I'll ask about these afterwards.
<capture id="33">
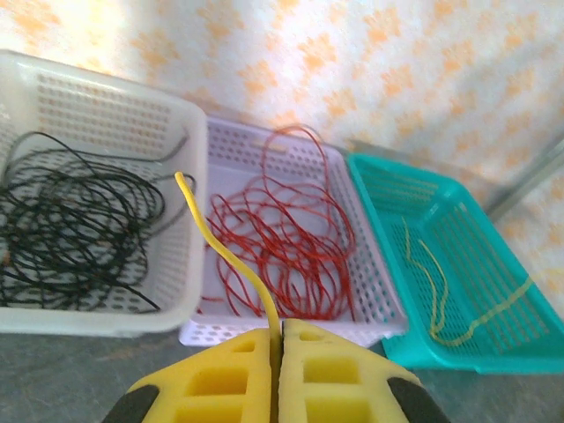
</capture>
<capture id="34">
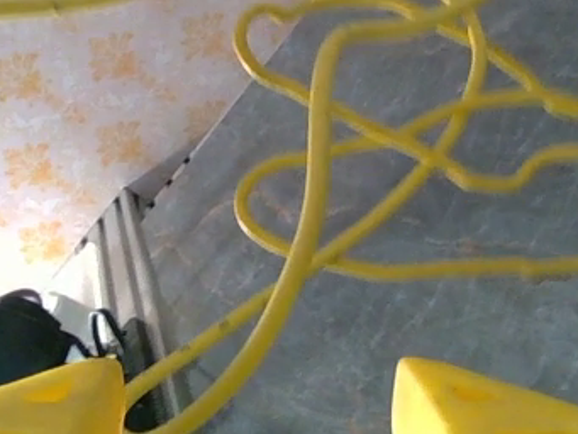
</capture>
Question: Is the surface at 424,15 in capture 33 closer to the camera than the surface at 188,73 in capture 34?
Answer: yes

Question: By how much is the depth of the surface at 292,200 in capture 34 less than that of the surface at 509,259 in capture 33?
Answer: 2.9 inches

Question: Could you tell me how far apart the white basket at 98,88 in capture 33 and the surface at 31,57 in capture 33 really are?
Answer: 3.2 inches

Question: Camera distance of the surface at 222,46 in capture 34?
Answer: 26.4 inches

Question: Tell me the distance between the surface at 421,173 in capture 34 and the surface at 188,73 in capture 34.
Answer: 14.7 inches

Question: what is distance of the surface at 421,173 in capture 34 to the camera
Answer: 14.5 inches

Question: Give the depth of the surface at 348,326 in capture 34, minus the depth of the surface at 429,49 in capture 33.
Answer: -6.1 inches

